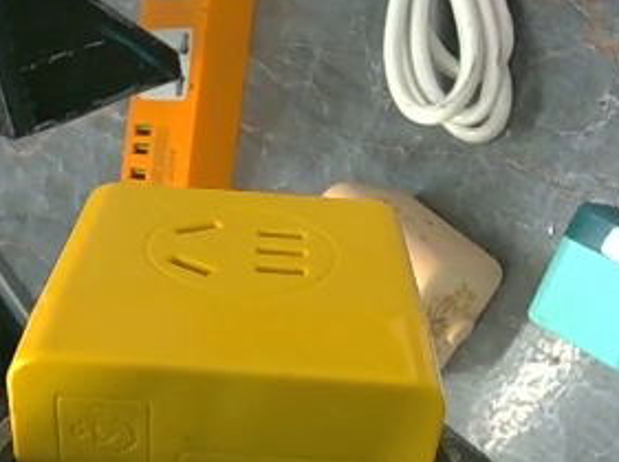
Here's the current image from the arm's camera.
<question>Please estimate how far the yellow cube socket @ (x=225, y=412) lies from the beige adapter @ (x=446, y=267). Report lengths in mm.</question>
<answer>200</answer>
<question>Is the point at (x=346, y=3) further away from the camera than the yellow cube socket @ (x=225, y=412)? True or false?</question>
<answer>True.</answer>
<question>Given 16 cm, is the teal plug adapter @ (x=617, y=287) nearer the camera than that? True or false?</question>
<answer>False.</answer>
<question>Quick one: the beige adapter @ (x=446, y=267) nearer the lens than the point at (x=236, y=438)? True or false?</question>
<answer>False.</answer>
